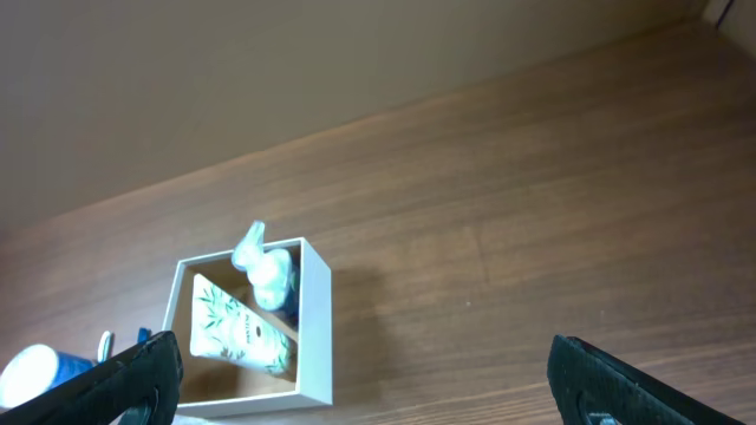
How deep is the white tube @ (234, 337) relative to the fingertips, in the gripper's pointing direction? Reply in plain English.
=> The forward distance from the fingertips along the gripper's axis to the white tube @ (234, 337) is 21.5 centimetres.
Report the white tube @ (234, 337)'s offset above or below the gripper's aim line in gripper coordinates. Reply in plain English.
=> The gripper's vertical error to the white tube @ (234, 337), expressed in its own frame, is 19.6 centimetres down.
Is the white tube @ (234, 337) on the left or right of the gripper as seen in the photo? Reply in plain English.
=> The side of the gripper that the white tube @ (234, 337) is on is the left.
